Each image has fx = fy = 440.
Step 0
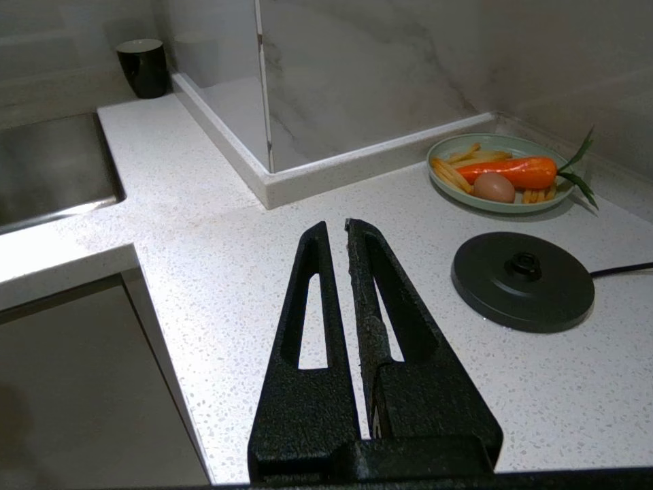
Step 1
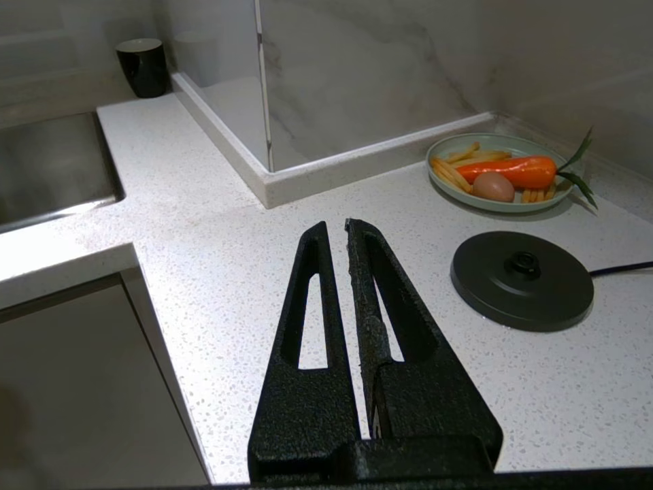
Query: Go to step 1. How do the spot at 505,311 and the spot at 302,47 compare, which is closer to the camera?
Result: the spot at 505,311
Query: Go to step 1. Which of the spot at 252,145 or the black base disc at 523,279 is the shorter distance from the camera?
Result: the black base disc at 523,279
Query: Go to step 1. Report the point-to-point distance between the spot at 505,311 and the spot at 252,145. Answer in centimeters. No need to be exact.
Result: 38 centimeters
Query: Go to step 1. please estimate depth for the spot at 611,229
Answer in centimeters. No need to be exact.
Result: 54 centimeters
